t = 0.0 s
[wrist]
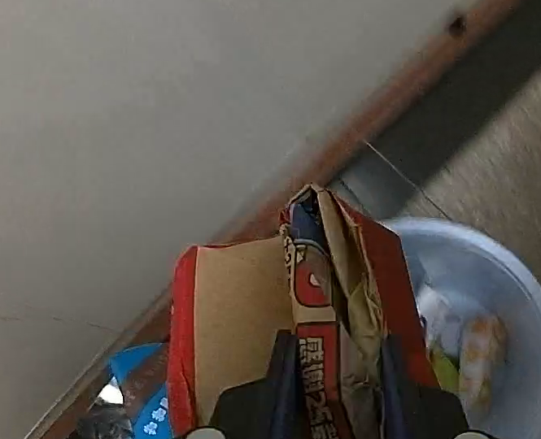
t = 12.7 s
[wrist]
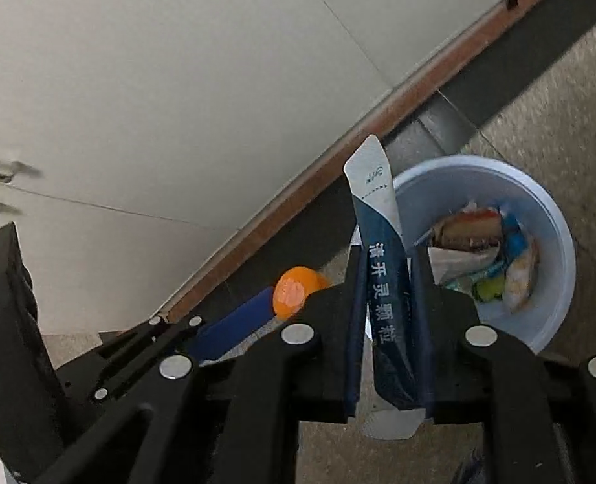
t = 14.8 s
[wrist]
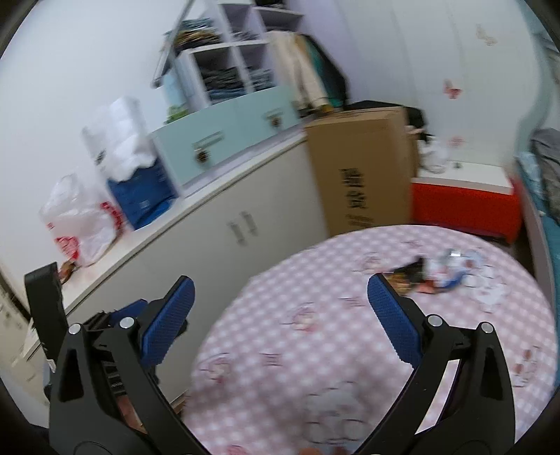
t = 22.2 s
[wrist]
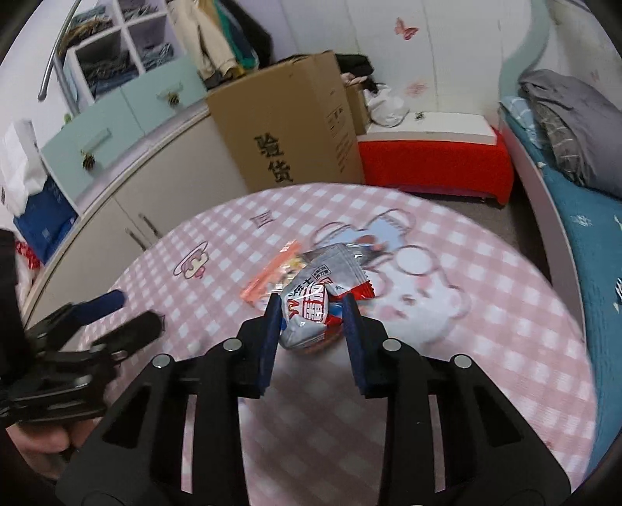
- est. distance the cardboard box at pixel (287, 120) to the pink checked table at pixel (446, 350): 79.3 cm
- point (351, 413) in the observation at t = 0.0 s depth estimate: 10.6 cm
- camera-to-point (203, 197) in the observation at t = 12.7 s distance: 61.5 cm
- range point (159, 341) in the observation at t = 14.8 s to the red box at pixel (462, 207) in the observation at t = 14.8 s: 138.3 cm
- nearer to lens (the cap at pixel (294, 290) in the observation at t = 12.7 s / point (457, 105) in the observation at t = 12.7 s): the cap at pixel (294, 290) in the observation at t = 12.7 s
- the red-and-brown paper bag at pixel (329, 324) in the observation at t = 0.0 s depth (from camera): 11.9 cm
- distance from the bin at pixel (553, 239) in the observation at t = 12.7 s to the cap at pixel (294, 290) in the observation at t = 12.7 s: 32.4 cm
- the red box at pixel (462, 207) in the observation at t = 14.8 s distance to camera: 91.7 cm
